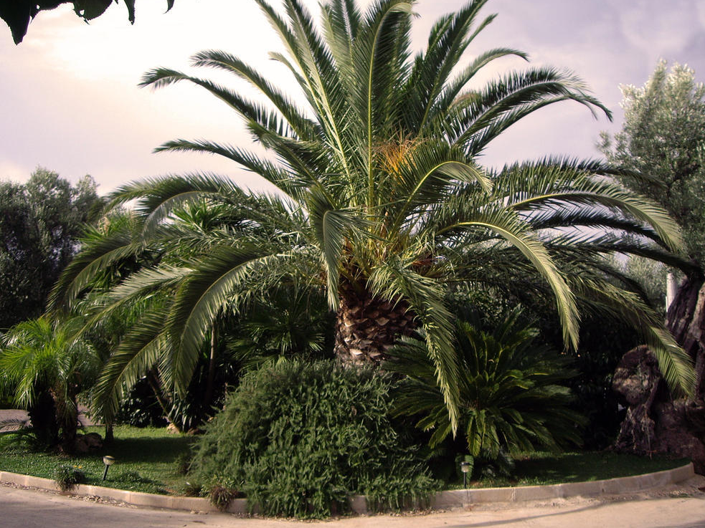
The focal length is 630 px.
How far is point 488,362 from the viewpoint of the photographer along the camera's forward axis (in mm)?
8759

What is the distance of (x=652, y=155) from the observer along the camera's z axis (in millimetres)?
12439

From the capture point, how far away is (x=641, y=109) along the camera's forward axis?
13068 mm

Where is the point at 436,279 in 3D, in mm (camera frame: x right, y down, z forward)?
(1301, 233, 9789)

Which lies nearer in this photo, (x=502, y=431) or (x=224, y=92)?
(x=502, y=431)

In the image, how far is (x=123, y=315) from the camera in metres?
11.1

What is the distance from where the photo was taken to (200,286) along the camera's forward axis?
7.86m

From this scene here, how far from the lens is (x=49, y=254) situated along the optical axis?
2456cm

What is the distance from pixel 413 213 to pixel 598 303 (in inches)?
121

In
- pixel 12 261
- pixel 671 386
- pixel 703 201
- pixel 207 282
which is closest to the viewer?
pixel 207 282

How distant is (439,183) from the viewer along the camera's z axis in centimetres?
863

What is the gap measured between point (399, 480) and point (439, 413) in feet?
3.61

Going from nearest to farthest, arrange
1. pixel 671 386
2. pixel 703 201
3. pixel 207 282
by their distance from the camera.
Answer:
pixel 207 282 → pixel 671 386 → pixel 703 201

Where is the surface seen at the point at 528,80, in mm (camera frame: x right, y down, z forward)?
(2701, -2822, 9708)

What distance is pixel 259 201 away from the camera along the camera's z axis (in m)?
9.86

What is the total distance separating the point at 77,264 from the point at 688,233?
1027cm

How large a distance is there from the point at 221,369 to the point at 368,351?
545 cm

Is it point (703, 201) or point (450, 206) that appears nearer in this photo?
point (450, 206)

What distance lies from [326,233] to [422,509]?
3.51 m

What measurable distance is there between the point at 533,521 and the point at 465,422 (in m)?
1.72

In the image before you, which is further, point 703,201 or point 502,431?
point 703,201

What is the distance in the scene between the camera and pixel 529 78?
31.7 feet

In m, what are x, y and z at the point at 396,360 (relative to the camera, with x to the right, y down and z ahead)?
(0.66, 1.43, 9.31)
